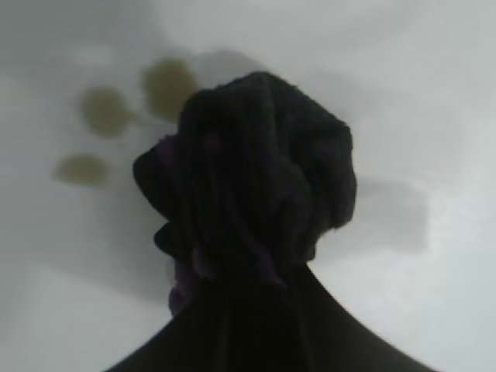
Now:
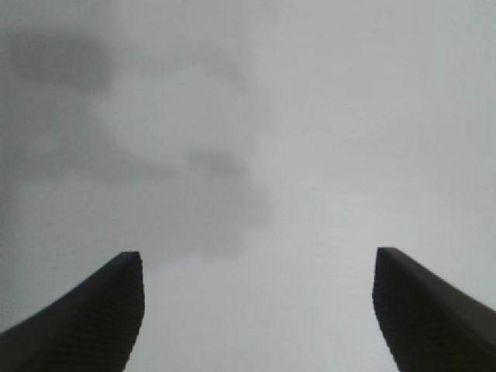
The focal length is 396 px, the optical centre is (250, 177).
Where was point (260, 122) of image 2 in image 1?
out of view
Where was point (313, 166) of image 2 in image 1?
out of view
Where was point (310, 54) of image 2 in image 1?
out of view
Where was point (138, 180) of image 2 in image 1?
out of view
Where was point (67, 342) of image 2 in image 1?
on the gripper
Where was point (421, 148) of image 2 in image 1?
out of view
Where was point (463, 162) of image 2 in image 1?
out of view
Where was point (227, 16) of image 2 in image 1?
out of view
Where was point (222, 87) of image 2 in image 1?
out of view
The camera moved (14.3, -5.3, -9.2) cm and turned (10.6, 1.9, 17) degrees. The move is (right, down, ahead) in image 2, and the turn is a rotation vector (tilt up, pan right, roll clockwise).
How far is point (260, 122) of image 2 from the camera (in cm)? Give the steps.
In image 1: out of view, so can't triangulate
Depth by eye ≈ 24.7 cm
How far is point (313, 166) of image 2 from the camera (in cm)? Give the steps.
In image 1: out of view, so can't triangulate
Depth by eye ≈ 24.8 cm
